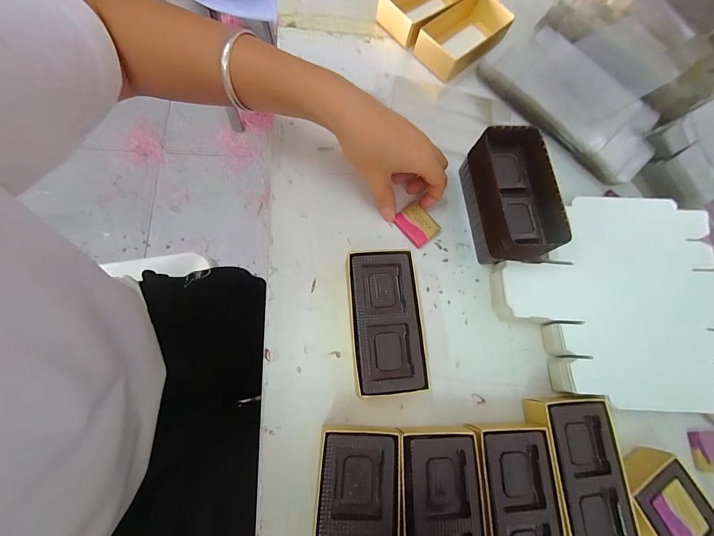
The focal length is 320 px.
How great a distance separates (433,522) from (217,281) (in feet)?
1.364

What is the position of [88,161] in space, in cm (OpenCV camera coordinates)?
(-88.5, -35.2, 104.9)

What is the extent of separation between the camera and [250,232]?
1085mm

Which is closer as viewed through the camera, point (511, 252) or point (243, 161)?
point (511, 252)

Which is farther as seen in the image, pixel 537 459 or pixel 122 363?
pixel 122 363

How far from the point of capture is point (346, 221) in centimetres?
31.1

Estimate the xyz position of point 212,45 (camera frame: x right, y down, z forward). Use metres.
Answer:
(-0.112, -0.172, 0.247)

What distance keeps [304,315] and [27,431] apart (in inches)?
7.26

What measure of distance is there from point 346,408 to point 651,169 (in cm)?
41.1

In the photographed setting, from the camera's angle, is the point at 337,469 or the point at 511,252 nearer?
the point at 337,469

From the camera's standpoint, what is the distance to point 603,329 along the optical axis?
0.282 metres

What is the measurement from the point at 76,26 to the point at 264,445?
0.318 meters

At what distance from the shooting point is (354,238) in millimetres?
307

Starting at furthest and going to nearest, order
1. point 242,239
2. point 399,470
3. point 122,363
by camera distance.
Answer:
point 242,239
point 122,363
point 399,470

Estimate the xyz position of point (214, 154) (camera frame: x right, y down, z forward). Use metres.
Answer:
(-0.501, -0.397, 1.118)

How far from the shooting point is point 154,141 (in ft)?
3.632

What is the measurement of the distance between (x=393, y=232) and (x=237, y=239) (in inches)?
34.92

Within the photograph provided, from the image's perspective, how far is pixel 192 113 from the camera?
3.692 ft

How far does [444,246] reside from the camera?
0.314m

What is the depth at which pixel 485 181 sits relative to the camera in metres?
0.288

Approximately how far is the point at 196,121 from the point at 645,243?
1.288 metres

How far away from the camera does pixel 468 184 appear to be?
32.5 centimetres

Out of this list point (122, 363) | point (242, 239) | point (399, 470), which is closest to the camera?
point (399, 470)
